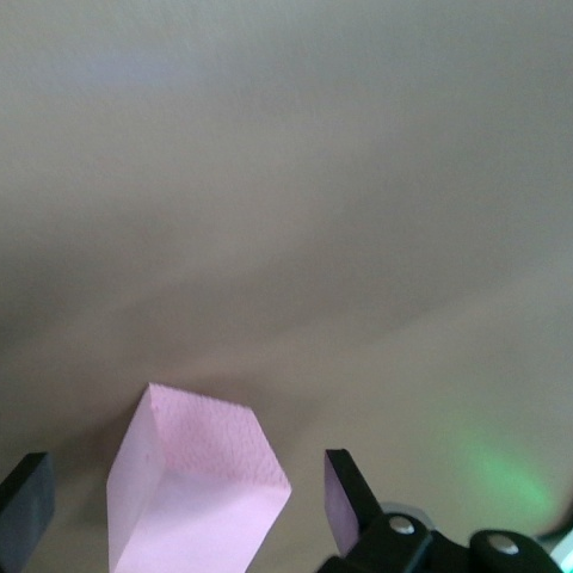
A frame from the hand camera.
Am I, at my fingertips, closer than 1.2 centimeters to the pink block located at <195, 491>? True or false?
false
